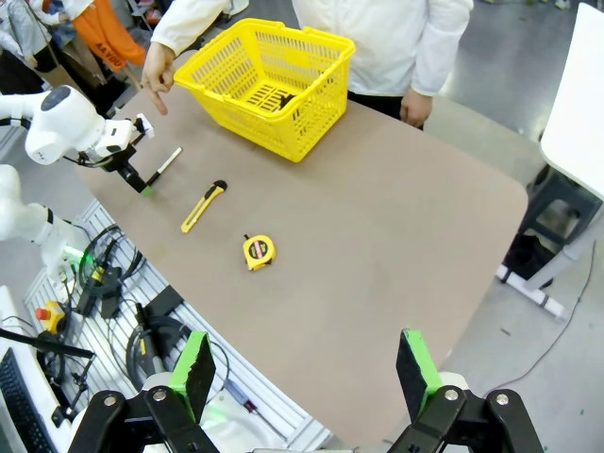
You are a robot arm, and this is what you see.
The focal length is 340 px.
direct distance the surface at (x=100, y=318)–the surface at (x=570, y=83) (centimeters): 153.8
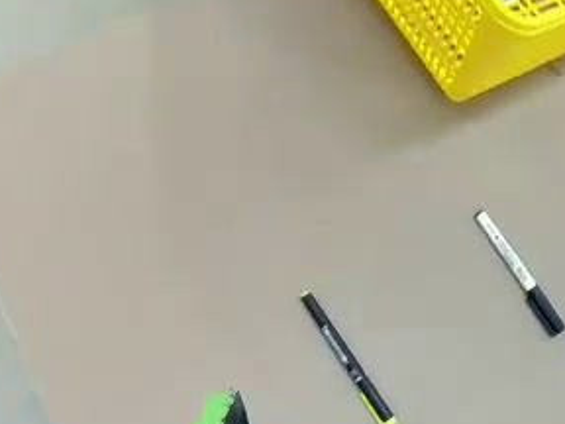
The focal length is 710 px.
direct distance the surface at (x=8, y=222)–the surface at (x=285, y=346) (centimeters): 26.6
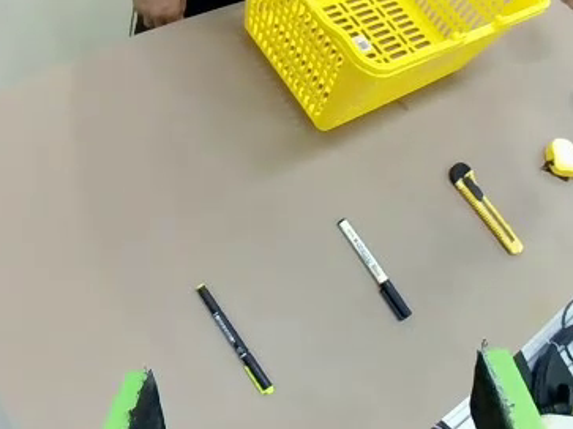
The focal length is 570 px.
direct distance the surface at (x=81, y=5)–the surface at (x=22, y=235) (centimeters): 147.9
